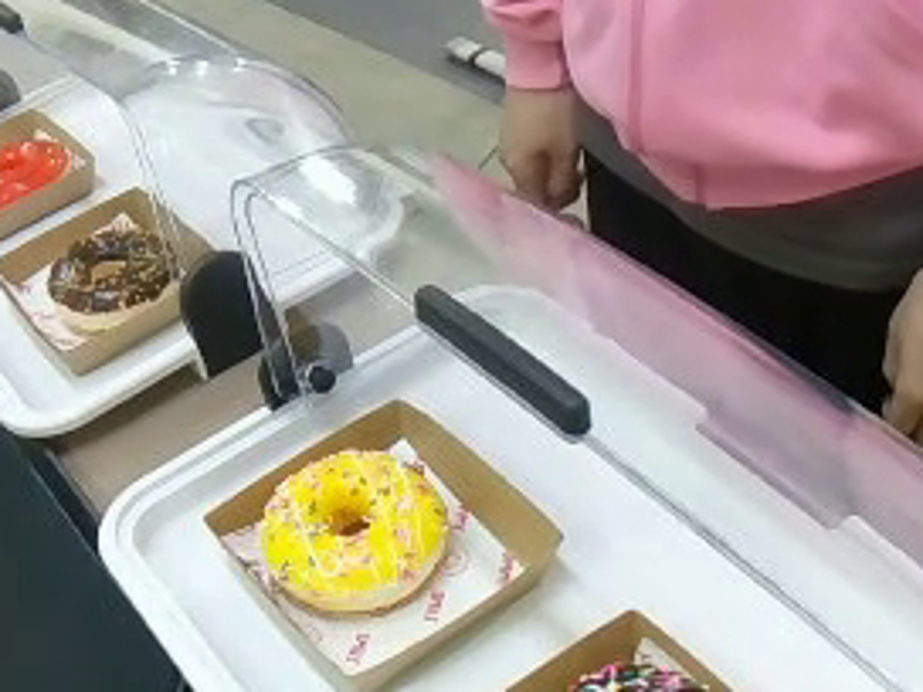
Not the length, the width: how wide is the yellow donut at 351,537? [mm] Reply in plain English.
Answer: roughly 92 mm
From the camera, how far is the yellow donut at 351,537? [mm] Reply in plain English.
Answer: The camera is 616 mm from the yellow donut at 351,537.
